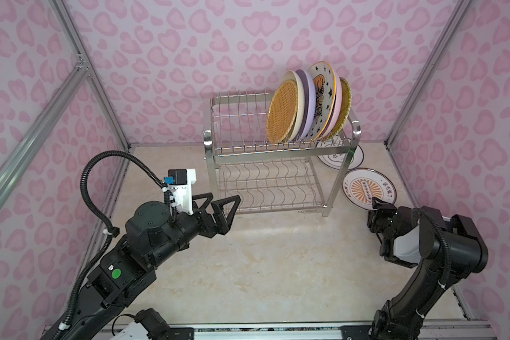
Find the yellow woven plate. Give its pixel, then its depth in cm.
(347, 106), 70.0 cm
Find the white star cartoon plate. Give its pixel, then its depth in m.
(323, 74), 0.742 m
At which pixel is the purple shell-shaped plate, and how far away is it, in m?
(310, 95), 0.676 m
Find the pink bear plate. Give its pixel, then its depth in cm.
(338, 109), 68.0 cm
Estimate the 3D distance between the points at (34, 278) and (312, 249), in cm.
80.9
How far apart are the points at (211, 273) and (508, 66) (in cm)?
100.3
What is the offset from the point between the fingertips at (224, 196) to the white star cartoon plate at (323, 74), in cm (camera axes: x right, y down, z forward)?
25.6, -31.5, 11.4
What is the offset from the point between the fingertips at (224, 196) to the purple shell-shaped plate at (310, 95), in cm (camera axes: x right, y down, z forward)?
20.5, -24.1, 4.8
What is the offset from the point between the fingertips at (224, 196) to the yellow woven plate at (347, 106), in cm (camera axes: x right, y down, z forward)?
30.5, -21.8, 7.2
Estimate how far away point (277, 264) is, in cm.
89.2
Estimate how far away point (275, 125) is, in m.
0.81
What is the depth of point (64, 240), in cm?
86.8
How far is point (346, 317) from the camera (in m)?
0.80
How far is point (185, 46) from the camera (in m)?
0.94
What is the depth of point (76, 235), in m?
0.93
